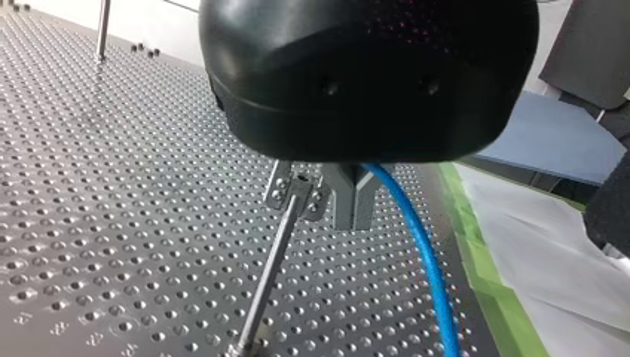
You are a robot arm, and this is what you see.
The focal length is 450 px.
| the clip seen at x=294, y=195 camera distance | 9.1 inches |
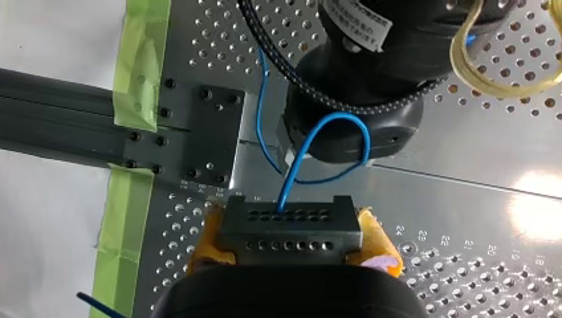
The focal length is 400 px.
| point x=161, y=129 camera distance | 16.4 inches |
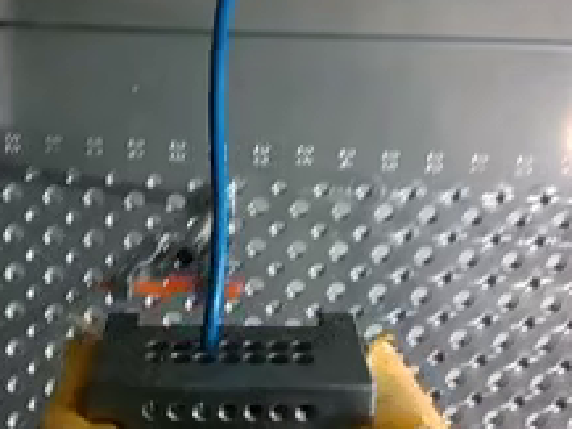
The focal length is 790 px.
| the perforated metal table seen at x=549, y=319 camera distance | 15.3 inches |
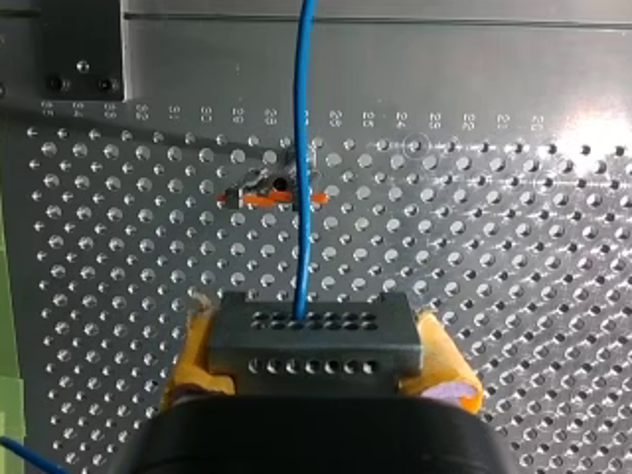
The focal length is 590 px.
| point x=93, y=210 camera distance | 15.1 inches |
